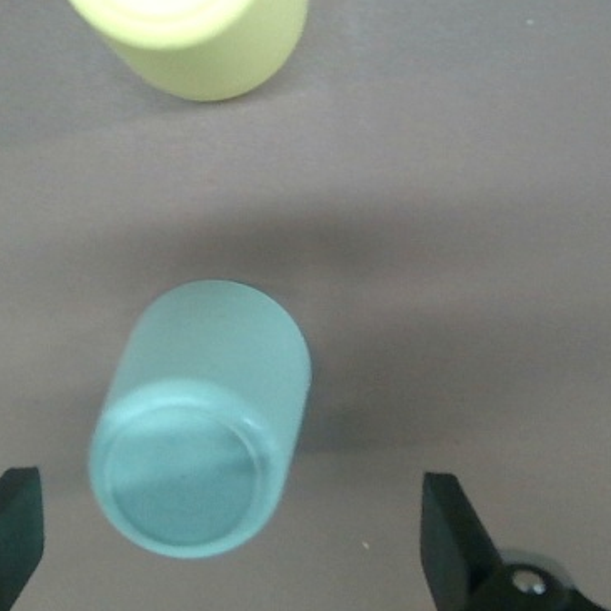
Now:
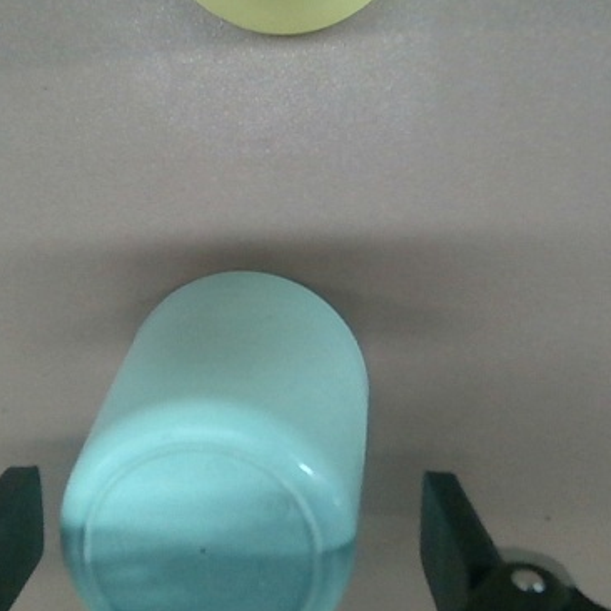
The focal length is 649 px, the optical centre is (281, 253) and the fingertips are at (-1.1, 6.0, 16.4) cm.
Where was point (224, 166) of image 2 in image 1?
[182, 202]
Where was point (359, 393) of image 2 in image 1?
[299, 368]
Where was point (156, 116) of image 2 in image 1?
[126, 170]
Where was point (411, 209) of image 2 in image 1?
[329, 218]
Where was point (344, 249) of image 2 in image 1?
[285, 243]
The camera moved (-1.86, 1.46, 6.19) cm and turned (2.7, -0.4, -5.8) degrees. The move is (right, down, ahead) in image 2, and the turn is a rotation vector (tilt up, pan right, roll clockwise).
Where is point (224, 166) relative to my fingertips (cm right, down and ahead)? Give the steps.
In image 1: (182, 202)
Lens distortion: small
Corrected for the turn = (182, 202) rotated by (-2.7, 0.4, 5.8) degrees = (191, 223)
Shift in y = 223 - 166 = 57 px
Pixels from centre = 223 - 253 = -30 px
Depth = (focal length · move down - pixels from centre · move ahead) / shift = (649 · 1.46 - (-30) · 6.19) / 57 = (947.54 - (-185.7)) / 57 = 1133.24 / 57 = 19.9 cm
Right of the camera = (x - centre x) · depth / focal length = (224 - 281) · 19.9 / 649 = -1.7 cm
Down from the camera = (y - centre y) · depth / focal length = (166 - 253) · 19.9 / 649 = -2.7 cm
From the fingertips = (right, down, depth) - fingertips = (-1.7, -2.7, 19.9) - (-1.1, 6.0, 16.4) = (-0.6, -8.7, 3.5) cm
Between the fingers? no
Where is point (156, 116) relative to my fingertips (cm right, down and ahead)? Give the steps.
In image 1: (126, 170)
Lens distortion: small
Corrected for the turn = (126, 170) rotated by (-2.7, 0.4, 5.8) degrees = (139, 186)
Shift in y = 186 - 116 = 70 px
Pixels from centre = 186 - 253 = -67 px
Depth = (focal length · move down - pixels from centre · move ahead) / shift = (649 · 1.46 - (-67) · 6.19) / 70 = (947.54 - (-414.73)) / 70 = 1362.27 / 70 = 19.5 cm
Right of the camera = (x - centre x) · depth / focal length = (156 - 281) · 19.5 / 649 = -3.8 cm
Down from the camera = (y - centre y) · depth / focal length = (116 - 253) · 19.5 / 649 = -4.1 cm
From the fingertips = (right, down, depth) - fingertips = (-3.8, -4.1, 19.5) - (-1.1, 6.0, 16.4) = (-2.7, -10.1, 3.1) cm
Between the fingers? no
